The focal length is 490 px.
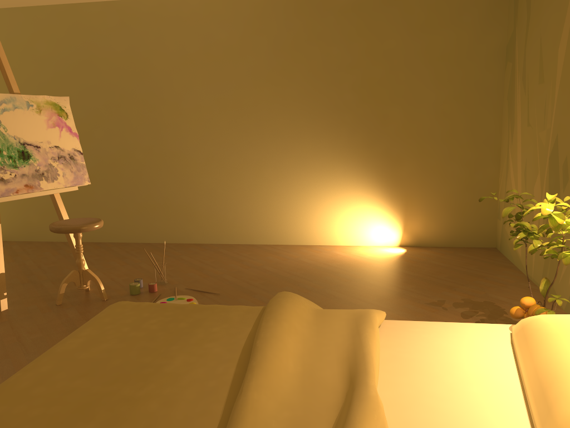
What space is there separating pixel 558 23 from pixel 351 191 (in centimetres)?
218

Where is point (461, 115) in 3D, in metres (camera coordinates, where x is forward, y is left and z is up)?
(4.47, -1.59, 0.89)

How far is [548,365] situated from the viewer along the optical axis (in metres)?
1.38

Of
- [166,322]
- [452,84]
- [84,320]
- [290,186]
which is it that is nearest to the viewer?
[166,322]

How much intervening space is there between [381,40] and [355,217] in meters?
1.64

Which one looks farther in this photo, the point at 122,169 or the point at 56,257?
the point at 122,169

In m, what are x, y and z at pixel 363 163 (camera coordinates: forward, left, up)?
(4.68, -0.74, 0.48)

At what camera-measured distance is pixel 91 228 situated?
3.31 metres

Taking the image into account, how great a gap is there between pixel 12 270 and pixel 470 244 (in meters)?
4.12

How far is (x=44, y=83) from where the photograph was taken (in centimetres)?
503

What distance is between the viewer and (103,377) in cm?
151

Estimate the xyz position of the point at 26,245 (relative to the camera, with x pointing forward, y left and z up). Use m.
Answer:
(5.18, 2.71, -0.33)

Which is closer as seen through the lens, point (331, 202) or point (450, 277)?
point (450, 277)

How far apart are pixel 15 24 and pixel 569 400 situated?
5.60 metres

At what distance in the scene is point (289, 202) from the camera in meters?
4.85

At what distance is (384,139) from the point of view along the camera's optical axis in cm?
461

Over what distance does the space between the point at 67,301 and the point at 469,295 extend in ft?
9.12

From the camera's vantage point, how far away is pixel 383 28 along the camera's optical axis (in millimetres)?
4439

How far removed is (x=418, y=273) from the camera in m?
3.89

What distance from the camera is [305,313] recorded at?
6.35 ft

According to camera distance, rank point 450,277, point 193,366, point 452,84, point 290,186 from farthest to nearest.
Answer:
1. point 290,186
2. point 452,84
3. point 450,277
4. point 193,366

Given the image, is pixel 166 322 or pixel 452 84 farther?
pixel 452 84

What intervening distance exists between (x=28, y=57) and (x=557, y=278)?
5132 mm
